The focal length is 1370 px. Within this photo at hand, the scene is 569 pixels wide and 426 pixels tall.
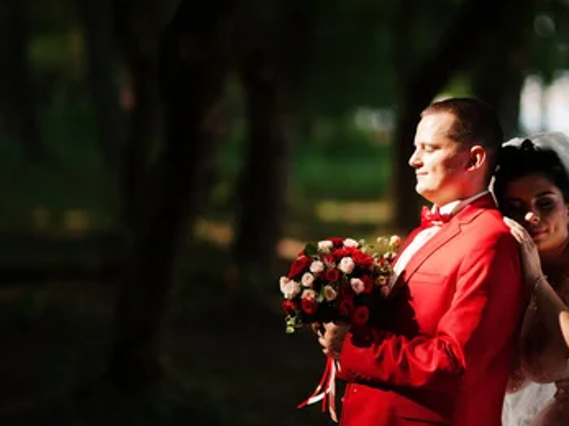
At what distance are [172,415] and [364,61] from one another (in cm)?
4089

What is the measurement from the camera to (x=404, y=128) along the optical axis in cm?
1809

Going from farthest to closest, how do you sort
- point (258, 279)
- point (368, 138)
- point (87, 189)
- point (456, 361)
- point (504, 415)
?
point (368, 138)
point (87, 189)
point (258, 279)
point (504, 415)
point (456, 361)

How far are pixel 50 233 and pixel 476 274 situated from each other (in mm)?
22140

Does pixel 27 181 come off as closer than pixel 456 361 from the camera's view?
No

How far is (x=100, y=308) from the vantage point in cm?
1702

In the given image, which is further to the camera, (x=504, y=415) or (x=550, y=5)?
(x=550, y=5)

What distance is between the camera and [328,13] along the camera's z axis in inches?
1286

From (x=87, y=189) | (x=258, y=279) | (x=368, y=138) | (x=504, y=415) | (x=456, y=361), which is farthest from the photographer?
(x=368, y=138)

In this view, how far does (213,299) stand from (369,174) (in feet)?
105

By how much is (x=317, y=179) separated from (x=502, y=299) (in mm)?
41480

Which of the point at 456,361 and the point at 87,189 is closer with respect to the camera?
the point at 456,361

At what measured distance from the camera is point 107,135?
26.1 metres

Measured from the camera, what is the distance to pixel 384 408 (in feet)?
15.0

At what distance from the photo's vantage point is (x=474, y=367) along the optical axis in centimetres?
436

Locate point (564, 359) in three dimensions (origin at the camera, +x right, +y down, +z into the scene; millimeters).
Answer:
(962, 504, 4659)

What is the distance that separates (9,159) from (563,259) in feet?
110

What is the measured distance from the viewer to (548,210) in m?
4.73

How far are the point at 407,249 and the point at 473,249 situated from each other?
0.45m

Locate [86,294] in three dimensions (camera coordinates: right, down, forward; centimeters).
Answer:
(-263, 108, 1830)

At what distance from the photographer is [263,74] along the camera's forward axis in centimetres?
1587

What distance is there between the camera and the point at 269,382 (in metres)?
12.7

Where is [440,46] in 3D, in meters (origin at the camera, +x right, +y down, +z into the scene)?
(1.93, -2.06, 16.82)
